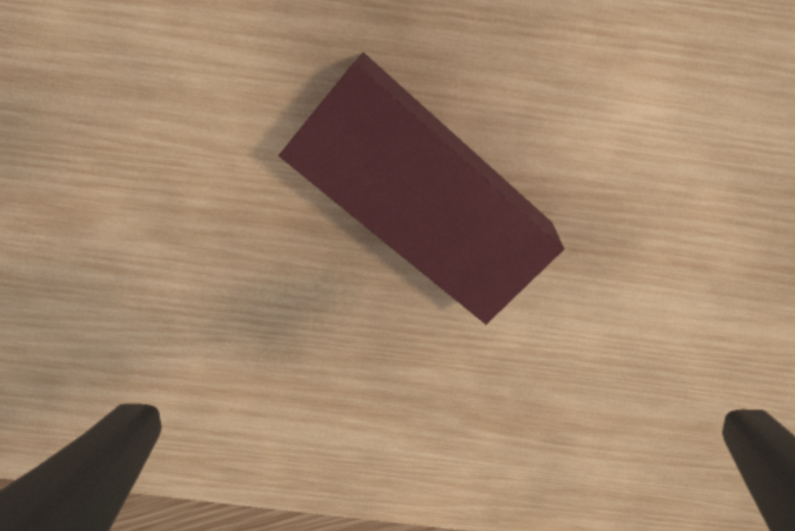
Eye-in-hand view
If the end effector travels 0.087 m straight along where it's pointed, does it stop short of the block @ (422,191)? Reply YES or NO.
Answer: YES
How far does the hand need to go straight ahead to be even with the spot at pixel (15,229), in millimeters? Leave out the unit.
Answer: 141
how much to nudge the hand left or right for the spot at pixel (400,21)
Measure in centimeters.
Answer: 1.4 to the left
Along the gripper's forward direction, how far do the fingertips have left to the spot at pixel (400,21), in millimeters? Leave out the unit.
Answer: 142
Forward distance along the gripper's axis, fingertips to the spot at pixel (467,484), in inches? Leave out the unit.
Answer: 5.6
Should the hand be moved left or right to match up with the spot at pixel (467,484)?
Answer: right
